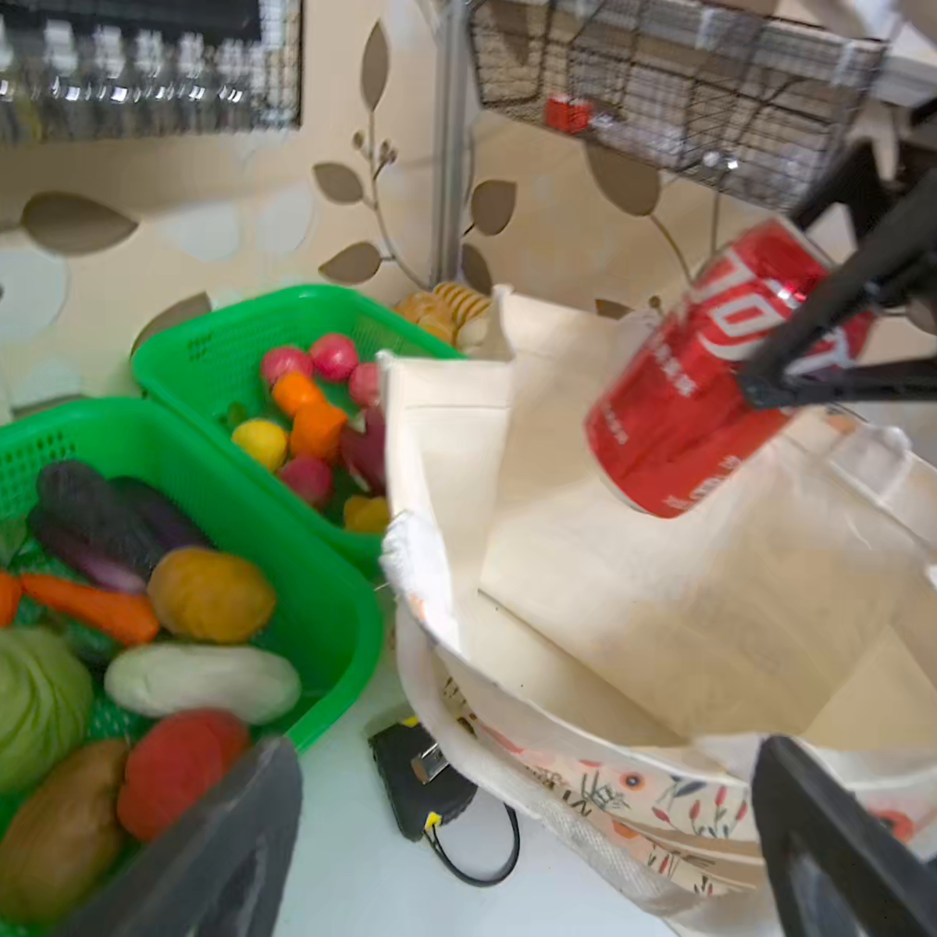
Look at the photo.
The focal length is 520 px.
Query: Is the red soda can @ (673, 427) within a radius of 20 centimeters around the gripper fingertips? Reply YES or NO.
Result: YES
